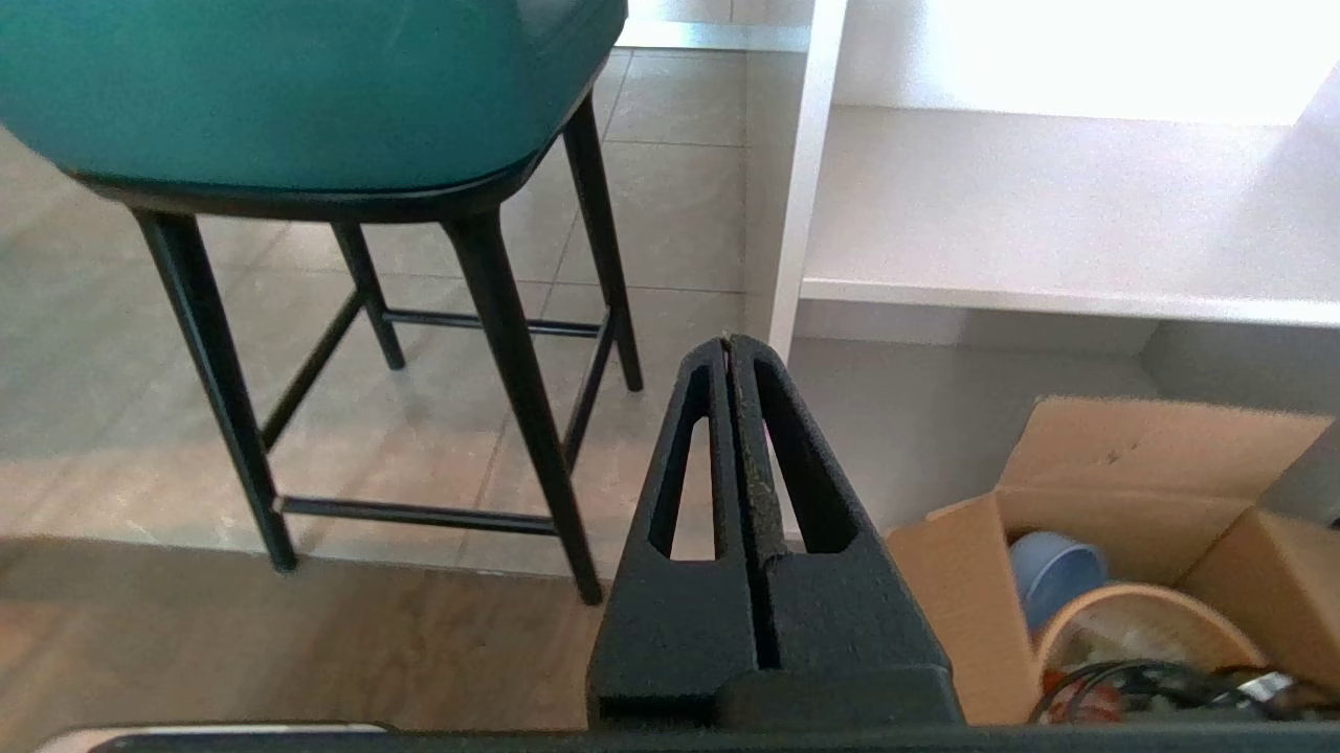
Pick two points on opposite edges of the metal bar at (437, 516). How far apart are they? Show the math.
True size ≈ 32.6 cm
Opposite edges: (280, 503), (554, 526)
Size in pixels = sqrt((554 - 280)^2 + (526 - 503)^2) = 275 px
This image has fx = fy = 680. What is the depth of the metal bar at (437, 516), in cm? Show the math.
Distance = focal length * true size / size in pixels = 680 * 32.6 / 275 = 80.6 cm
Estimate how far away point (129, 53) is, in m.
0.370
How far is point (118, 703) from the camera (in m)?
0.746
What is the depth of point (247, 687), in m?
0.757
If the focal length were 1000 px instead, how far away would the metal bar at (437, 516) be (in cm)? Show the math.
Distance = focal length * true size / size in pixels = 1000 * 32.6 / 275 = 118.5 cm
